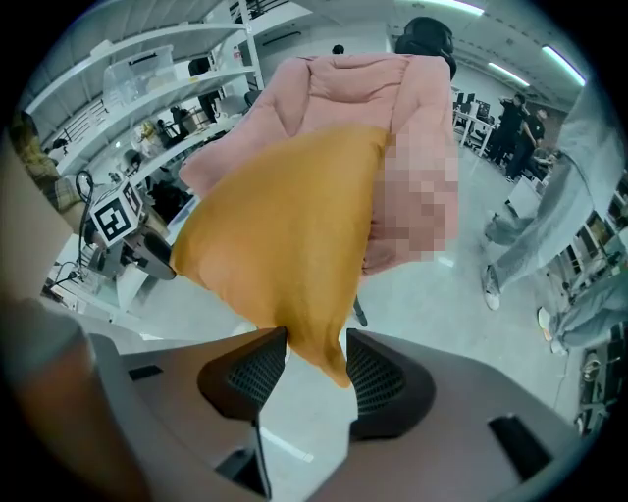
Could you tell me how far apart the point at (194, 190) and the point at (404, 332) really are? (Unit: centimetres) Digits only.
94.8
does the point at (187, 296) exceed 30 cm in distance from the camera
Yes
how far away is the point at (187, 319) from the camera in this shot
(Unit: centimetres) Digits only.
63.1
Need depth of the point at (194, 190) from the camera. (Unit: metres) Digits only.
0.334
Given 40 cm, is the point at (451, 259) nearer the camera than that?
No
